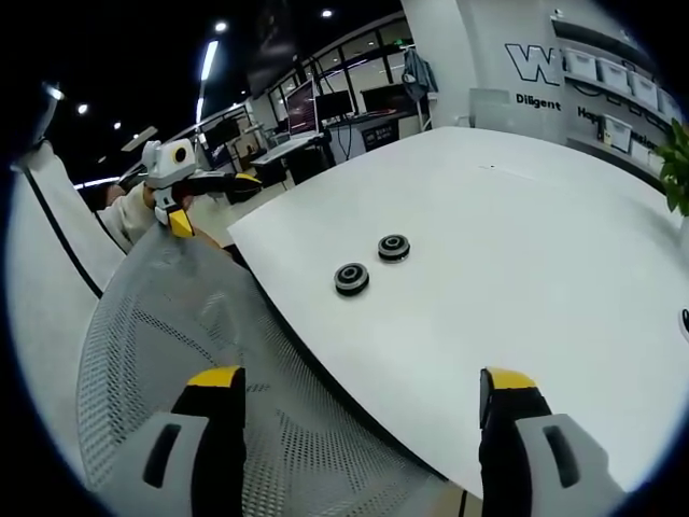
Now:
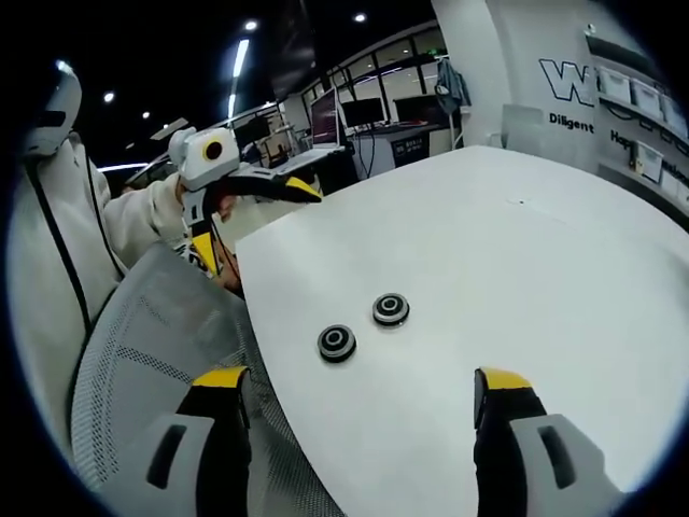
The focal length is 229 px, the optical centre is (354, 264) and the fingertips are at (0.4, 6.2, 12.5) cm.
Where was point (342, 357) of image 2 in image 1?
[357, 289]
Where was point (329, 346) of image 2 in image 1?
[345, 279]
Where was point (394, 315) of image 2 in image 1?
[397, 249]
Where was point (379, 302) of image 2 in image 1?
[383, 241]
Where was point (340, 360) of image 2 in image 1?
[356, 292]
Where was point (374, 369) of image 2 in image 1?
[385, 301]
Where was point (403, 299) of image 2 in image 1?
[403, 238]
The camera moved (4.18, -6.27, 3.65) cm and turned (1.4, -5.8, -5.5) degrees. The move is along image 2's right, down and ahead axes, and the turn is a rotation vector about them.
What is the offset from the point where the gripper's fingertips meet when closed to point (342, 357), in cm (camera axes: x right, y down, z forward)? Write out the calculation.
In image 1: (357, 289)
Lens distortion: too large to triangulate
Depth by eye ≈ 22.8 cm
Right of the camera ≈ -1.3 cm
Down from the camera ≈ 9.8 cm
From the fingertips = (right, down, depth) - fingertips = (-1.3, 9.8, 22.8) - (0.4, 6.2, 12.5) = (-1.7, 3.6, 10.3) cm
Would closing now pinch that exact spot? no
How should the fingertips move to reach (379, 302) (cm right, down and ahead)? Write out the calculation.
In image 1: (383, 241)
Lens distortion: small
With the camera's turn undone = (383, 241) rotated by (-1.4, 5.8, 5.5) degrees = (409, 250)
Shift in y = 250 - 302 = -52 px
Pixels from centre = 250 - 264 = -14 px
Depth = (focal length · move down - pixels from centre · move ahead) / shift = (229 · (-6.27) - (-14) · 3.65) / (-52) = (-1435.83 - (-51.1)) / (-52) = -1384.73 / (-52) = 26.6 cm
Right of the camera = (x - centre x) · depth / focal length = (379 - 354) · 26.6 / 229 = 2.9 cm
Down from the camera = (y - centre y) · depth / focal length = (302 - 264) · 26.6 / 229 = 4.4 cm
From the fingertips = (right, down, depth) - fingertips = (2.9, 4.4, 26.6) - (0.4, 6.2, 12.5) = (2.5, -1.8, 14.1) cm
Would closing now pinch that exact spot? no
